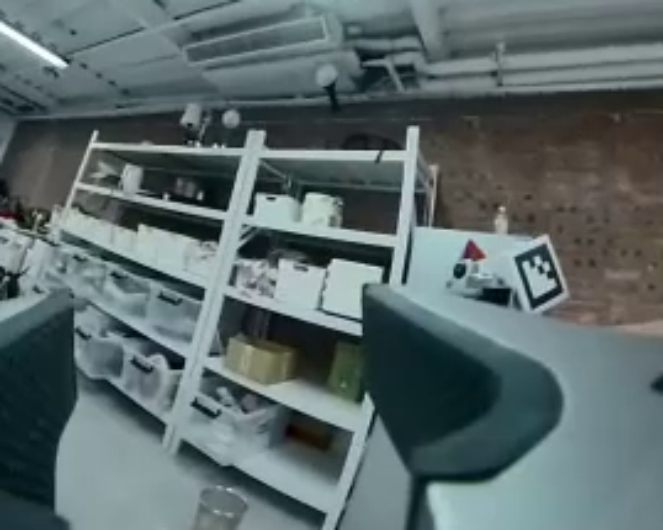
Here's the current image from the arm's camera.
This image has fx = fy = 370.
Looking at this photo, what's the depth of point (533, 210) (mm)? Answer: 2199 mm
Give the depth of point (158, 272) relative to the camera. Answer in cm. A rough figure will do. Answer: 257 cm
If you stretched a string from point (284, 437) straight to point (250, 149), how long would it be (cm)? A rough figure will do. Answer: 177 cm
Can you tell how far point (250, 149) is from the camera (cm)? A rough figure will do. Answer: 218 cm
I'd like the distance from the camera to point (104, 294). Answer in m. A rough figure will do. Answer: 2.44 m
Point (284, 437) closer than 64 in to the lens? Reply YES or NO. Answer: NO
